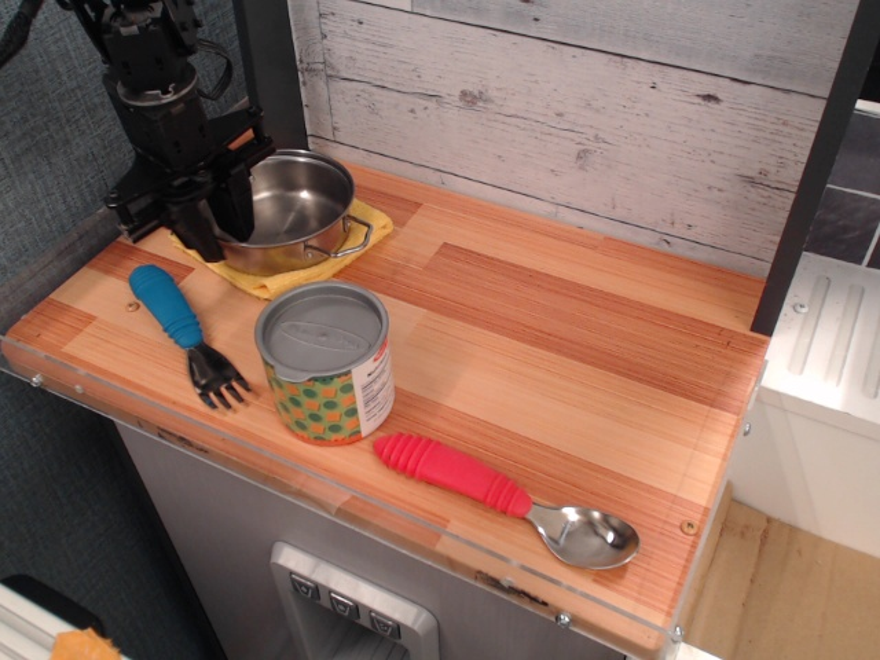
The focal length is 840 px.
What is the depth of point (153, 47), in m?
0.40
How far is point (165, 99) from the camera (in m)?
0.41
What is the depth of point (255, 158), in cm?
48.5
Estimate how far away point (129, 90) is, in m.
0.41
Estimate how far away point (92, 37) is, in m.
0.39
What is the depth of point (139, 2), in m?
0.40
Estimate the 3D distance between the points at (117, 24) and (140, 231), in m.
0.11
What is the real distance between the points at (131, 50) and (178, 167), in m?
0.07
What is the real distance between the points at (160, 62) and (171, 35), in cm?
1.5
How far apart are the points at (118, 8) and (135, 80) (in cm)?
3.4
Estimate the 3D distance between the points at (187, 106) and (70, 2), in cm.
7.2
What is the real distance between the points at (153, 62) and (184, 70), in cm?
2.1
